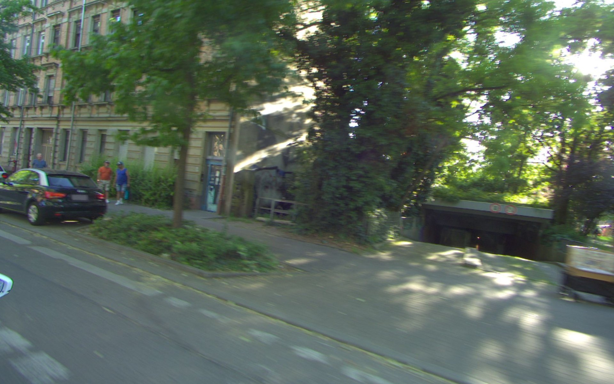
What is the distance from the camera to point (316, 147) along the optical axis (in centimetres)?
1112

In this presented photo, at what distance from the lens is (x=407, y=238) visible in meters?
17.2

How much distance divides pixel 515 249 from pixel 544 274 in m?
22.3

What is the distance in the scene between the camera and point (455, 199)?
20605 millimetres

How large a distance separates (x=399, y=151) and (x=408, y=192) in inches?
230

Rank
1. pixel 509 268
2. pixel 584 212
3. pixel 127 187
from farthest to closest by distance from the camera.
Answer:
pixel 584 212 > pixel 127 187 > pixel 509 268

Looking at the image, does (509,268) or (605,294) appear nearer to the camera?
(605,294)

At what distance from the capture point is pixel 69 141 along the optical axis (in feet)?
64.5

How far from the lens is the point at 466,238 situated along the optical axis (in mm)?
37457

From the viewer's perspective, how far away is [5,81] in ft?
51.7

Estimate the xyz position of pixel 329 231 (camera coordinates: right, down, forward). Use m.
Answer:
(0.75, 1.07, 11.26)

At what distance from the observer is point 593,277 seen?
21.4 feet

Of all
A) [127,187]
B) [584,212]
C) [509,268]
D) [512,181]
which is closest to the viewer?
[509,268]

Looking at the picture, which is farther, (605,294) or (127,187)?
(127,187)

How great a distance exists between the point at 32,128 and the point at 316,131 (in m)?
23.2

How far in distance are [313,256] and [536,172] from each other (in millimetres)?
32380

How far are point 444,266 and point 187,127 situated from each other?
773cm

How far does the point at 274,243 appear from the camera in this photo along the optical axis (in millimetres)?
9169

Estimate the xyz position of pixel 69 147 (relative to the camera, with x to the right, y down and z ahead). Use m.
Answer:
(-14.87, -3.17, 19.61)

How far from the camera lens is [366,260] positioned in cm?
866

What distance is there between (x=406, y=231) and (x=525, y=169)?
23291 mm

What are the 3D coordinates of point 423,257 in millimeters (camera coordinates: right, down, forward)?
(3725, 1769, 10226)

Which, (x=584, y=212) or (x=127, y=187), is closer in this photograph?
(x=127, y=187)
